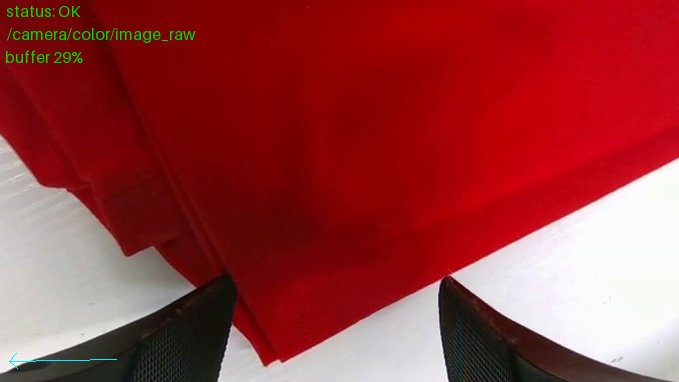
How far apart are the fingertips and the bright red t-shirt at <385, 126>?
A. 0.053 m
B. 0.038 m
A
